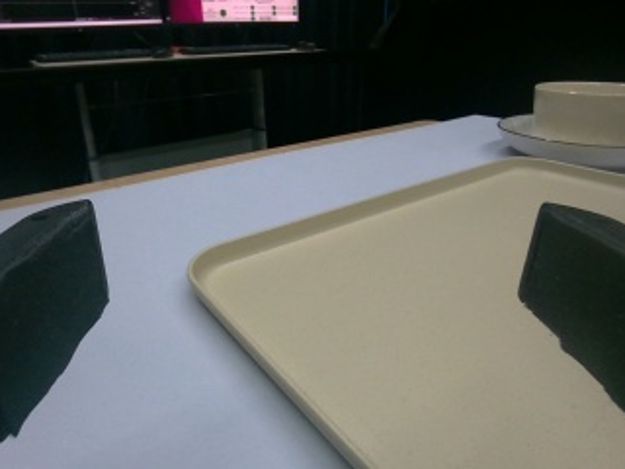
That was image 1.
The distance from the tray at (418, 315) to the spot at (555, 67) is 0.85 metres.
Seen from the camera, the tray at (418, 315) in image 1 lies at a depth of 0.22 metres.
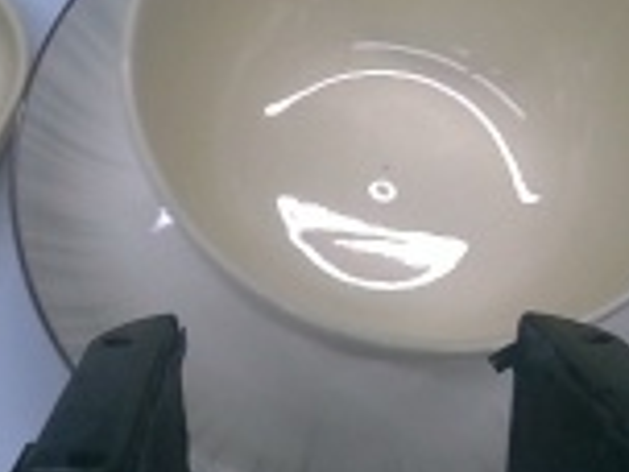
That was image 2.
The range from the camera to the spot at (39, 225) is 0.21 metres.
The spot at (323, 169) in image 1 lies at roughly 0.47 metres from the camera.
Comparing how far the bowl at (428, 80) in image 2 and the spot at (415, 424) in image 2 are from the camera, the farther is the bowl at (428, 80) in image 2.
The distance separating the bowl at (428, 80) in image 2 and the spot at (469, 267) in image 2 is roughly 0.05 metres.
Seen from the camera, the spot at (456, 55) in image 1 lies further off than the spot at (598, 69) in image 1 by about 0.34 metres.
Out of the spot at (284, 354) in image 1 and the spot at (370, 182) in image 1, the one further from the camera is the spot at (370, 182) in image 1.
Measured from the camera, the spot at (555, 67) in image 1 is 0.86 metres away.
